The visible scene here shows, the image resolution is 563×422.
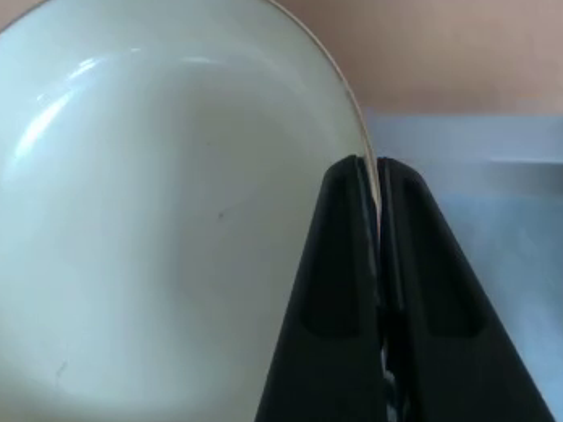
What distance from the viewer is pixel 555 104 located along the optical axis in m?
0.149

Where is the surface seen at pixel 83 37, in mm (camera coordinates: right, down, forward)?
(-59, -53, 165)

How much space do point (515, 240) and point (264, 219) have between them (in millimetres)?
795

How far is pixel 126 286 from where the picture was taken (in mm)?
168

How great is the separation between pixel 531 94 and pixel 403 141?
0.339 metres

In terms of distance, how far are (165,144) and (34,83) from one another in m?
0.044

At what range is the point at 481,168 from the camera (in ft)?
2.481

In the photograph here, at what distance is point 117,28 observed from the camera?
162 mm

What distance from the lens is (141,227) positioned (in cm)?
17.0

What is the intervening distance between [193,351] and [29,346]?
48 millimetres

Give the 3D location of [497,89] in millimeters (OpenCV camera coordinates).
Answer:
(66, -37, 155)

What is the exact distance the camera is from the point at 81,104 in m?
0.174

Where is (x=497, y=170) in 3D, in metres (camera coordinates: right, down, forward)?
(0.317, -0.059, 0.746)

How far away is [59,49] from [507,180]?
0.699 m

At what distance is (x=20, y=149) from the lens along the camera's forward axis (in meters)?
0.174

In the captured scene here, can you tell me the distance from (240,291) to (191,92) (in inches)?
2.45

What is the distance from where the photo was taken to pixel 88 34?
16.4 cm

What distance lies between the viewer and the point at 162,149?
0.557 ft
